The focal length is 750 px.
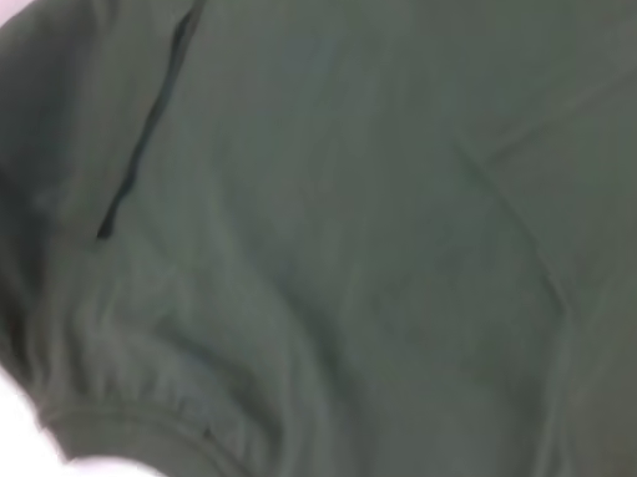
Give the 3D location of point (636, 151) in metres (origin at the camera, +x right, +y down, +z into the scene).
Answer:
(0.104, -0.029, 0.246)

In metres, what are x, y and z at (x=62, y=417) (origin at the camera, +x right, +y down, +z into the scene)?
(-0.121, 0.086, 0.365)

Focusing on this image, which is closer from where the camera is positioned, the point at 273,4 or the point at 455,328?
the point at 455,328

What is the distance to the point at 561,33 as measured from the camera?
27.8cm

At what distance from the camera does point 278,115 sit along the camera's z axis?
35.5 centimetres

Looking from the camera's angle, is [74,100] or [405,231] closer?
[405,231]

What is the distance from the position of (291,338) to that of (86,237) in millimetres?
160

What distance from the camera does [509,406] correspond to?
243mm

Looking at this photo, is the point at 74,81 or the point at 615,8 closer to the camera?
the point at 615,8

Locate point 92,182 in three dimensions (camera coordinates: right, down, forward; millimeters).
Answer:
(-123, -31, 420)

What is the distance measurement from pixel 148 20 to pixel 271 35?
0.10 metres

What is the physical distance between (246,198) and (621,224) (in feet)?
0.55

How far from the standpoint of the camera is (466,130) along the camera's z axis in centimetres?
28.9

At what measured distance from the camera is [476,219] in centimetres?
27.5

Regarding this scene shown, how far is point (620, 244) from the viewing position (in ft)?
0.79

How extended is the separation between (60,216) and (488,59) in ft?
0.84

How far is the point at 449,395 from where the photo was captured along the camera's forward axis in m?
0.26

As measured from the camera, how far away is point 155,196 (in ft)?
1.27

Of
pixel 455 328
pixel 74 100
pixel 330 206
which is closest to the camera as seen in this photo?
pixel 455 328

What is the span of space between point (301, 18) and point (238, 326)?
0.15 m

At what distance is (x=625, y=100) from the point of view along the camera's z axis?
0.26 m

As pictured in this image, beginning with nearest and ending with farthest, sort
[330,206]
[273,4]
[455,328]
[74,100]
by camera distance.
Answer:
[455,328], [330,206], [273,4], [74,100]

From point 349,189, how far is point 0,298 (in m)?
0.23
